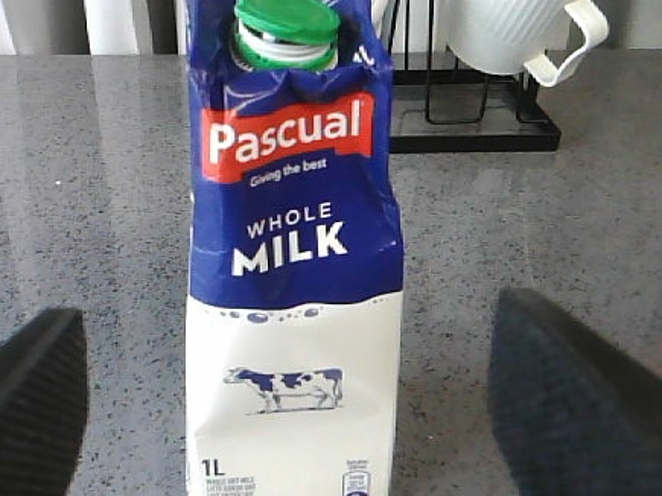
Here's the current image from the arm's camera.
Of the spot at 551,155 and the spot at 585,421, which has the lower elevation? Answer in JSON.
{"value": "spot at 551,155"}
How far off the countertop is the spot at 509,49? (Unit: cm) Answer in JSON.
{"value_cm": 8.0}
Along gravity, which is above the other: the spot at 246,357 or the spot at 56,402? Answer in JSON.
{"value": "spot at 56,402"}
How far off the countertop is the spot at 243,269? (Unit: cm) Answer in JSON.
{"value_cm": 12.6}
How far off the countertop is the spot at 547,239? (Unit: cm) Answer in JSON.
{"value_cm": 0.0}
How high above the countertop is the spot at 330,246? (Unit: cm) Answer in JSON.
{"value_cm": 12.6}
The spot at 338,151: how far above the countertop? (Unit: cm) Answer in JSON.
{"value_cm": 15.6}
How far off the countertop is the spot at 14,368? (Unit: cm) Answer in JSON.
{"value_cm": 19.5}
